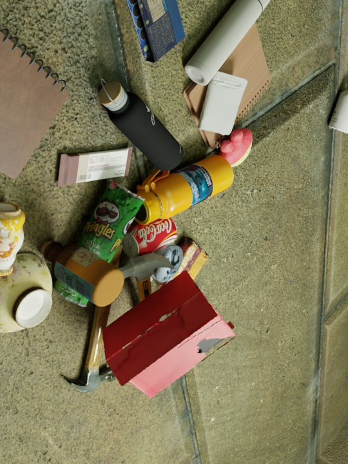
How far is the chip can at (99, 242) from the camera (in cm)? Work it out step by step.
Edge pixels: (127, 189), (69, 300)
True size across the view: about 22.2 cm
Size in the image = sqrt((127 - 69)^2 + (300 - 189)^2) = 125 px
Focal length: about 590 px
Depth = focal length * true size / size in the image = 590 * 22.2 / 125 = 104.8 cm
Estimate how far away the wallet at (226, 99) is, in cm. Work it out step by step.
Edge pixels: (230, 74), (212, 132)
True size across the view: about 11.6 cm
Size in the image = sqrt((230 - 212)^2 + (132 - 74)^2) = 61 px
Depth = focal length * true size / size in the image = 590 * 11.6 / 61 = 112.2 cm
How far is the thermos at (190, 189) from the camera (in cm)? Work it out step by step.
Edge pixels: (135, 214), (231, 184)
True size across the view: about 19.7 cm
Size in the image = sqrt((231 - 135)^2 + (214 - 184)^2) = 101 px
Depth = focal length * true size / size in the image = 590 * 19.7 / 101 = 115.1 cm
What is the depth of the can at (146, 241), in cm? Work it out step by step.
Edge pixels: (122, 243), (176, 228)
True size across the view: about 11.0 cm
Size in the image = sqrt((176 - 122)^2 + (243 - 228)^2) = 56 px
Depth = focal length * true size / size in the image = 590 * 11.0 / 56 = 115.9 cm
